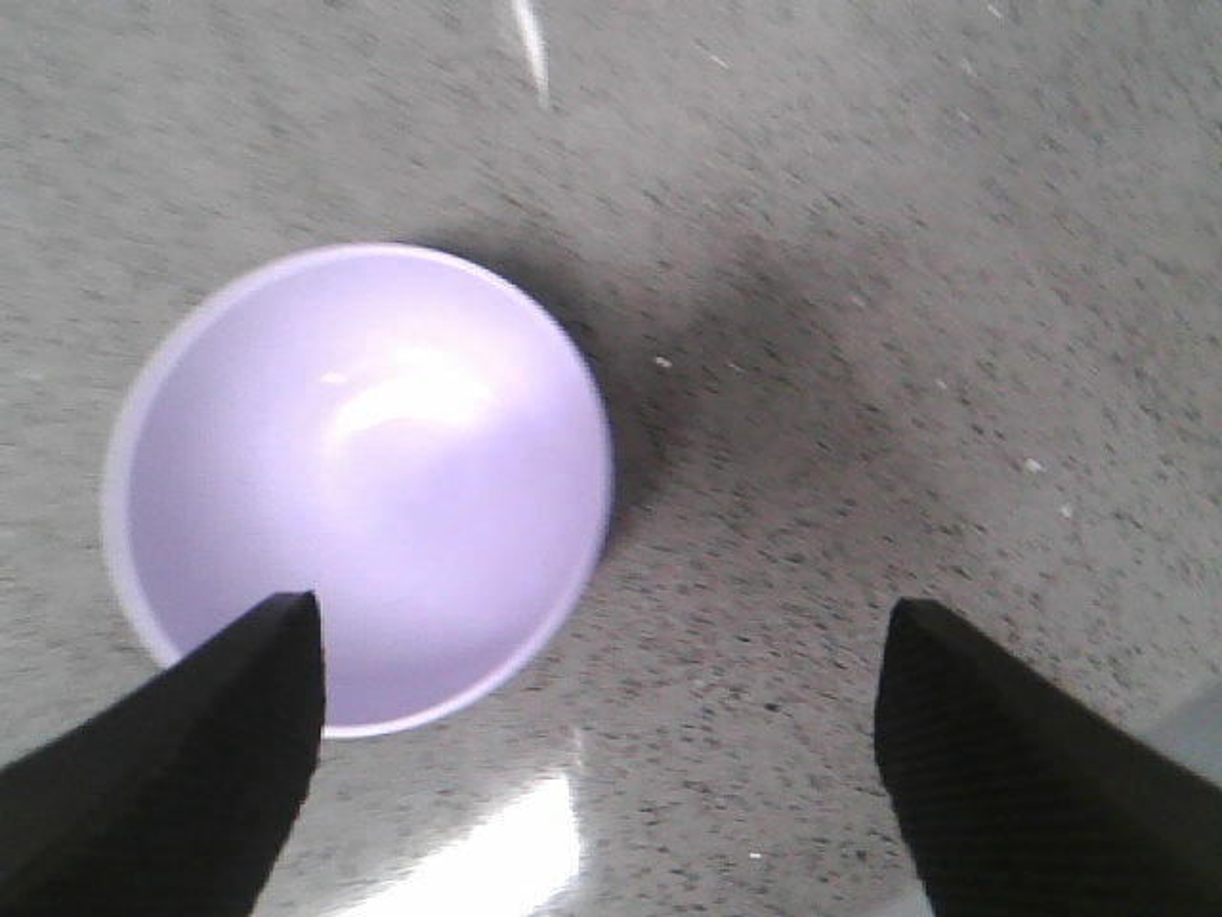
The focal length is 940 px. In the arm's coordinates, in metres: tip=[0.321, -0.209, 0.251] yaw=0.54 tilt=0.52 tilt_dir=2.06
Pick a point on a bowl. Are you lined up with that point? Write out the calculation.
Bowl: pixel (371, 430)
Going straight down, the gripper lands at: (579, 610)
Error right in the image ~ -0.063 m
Error up in the image ~ 0.051 m
Image right, in the arm's axes = (cos(yaw), sin(yaw)) = (cos(0.54), sin(0.54)) = (0.858, 0.514)
Image up, in the arm's axes = (-sin(yaw), cos(yaw)) = (-0.514, 0.858)
Move = error right * image right + error up * image up = -0.063 * (0.858, 0.514) + 0.051 * (-0.514, 0.858) = (-0.080, 0.011) m
Goal = tip + move = (0.321, -0.209) + (-0.080, 0.011) = (0.241, -0.198) m
Length of the move = sqrt((-0.080)**2 + 0.011**2) = 0.081 m
Lined up (within 0.02 m)? 0.081 >= 0.02, so no
